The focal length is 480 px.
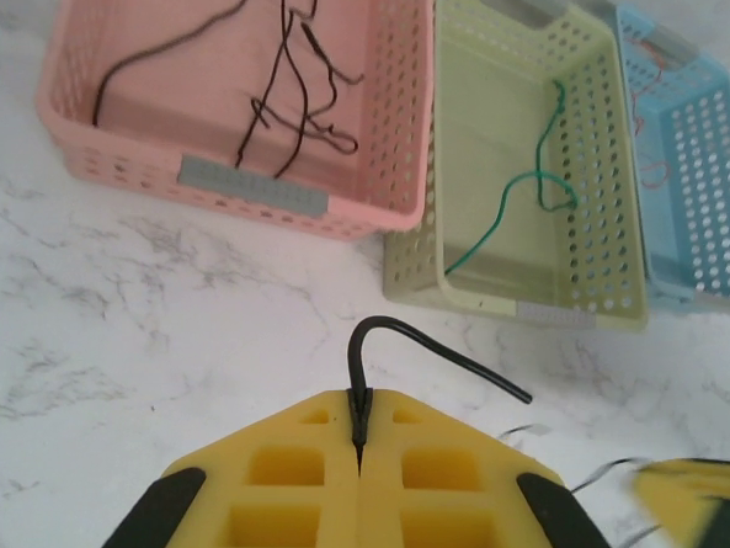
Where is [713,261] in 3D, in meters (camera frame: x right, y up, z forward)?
(0.391, 0.014, 0.540)

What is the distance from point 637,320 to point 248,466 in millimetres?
389

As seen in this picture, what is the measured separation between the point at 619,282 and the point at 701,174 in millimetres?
271

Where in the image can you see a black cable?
[357,365]

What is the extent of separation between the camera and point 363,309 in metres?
0.360

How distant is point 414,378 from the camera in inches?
14.51

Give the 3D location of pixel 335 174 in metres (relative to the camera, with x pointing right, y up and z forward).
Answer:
(-0.023, 0.077, 0.368)

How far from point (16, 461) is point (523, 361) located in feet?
1.212

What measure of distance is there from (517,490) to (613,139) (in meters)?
0.455

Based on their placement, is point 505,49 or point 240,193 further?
point 505,49

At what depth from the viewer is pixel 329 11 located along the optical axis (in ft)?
1.304

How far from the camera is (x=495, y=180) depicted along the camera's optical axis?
45.2 centimetres

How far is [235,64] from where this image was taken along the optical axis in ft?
1.136

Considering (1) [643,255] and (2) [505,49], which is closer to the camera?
(1) [643,255]

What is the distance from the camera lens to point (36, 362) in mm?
256

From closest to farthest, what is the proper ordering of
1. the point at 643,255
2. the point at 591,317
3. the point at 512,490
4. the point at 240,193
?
the point at 512,490, the point at 240,193, the point at 591,317, the point at 643,255

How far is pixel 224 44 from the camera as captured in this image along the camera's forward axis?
345mm

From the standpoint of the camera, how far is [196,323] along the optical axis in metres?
0.301
